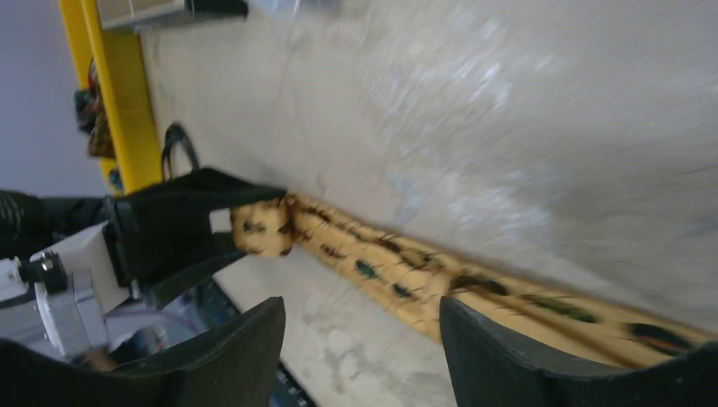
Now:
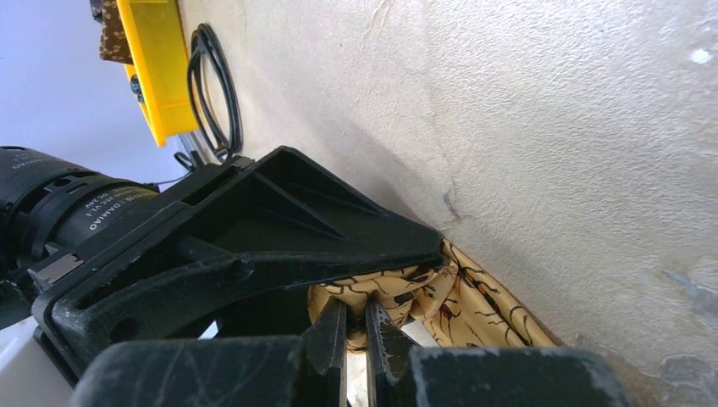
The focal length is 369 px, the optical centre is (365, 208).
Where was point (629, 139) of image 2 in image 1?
[361, 128]
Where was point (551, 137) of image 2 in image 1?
[343, 135]
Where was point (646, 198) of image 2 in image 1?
[371, 148]
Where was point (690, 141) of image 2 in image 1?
[373, 123]
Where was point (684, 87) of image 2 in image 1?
[366, 106]
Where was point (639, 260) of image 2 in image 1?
[377, 174]
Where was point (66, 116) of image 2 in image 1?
hidden
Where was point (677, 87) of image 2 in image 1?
[365, 107]
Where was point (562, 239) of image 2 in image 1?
[358, 178]
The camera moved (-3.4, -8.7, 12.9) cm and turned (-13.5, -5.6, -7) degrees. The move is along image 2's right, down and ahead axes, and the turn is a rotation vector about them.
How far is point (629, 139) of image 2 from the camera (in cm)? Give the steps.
Same point in image 1: (361, 128)
Lens distortion: small
Corrected for the turn = (361, 128) rotated by (13.5, 5.6, 7) degrees = (415, 32)
Parallax in x = 415 - 629 = -214 px
Pixels from centre = 415 - 365 = 50 px
Depth = (focal length · move right - pixels from centre · move ahead) / parallax = (369 · (-3.4) - 50 · 12.9) / (-214) = (-1254.6 - 645) / (-214) = -1899.6 / (-214) = 8.9 cm
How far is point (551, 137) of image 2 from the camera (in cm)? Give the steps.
Same point in image 1: (343, 135)
Lens distortion: small
Corrected for the turn = (343, 135) rotated by (13.5, 5.6, 7) degrees = (394, 38)
Parallax in x = 394 - 551 = -157 px
Pixels from centre = 394 - 365 = 29 px
Depth = (focal length · move right - pixels from centre · move ahead) / parallax = (369 · (-3.4) - 29 · 12.9) / (-157) = (-1254.6 - 374.1) / (-157) = -1628.7 / (-157) = 10.4 cm
